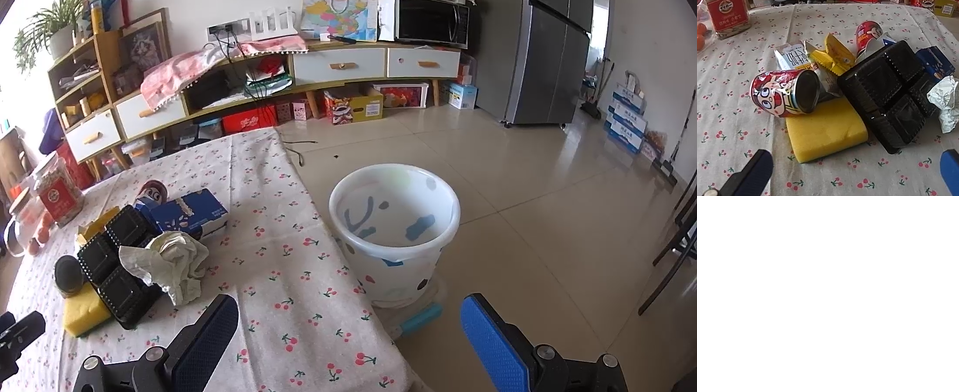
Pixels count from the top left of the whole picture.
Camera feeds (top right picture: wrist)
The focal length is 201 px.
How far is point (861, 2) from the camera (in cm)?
126.4
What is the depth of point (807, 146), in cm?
20.5
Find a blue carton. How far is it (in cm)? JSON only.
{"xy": [935, 61], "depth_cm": 28.8}
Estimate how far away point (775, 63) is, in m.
0.322
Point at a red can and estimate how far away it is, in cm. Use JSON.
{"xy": [784, 93], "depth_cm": 20.7}
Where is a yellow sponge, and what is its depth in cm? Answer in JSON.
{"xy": [825, 133], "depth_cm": 21.8}
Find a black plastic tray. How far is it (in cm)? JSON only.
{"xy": [890, 93], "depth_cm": 22.0}
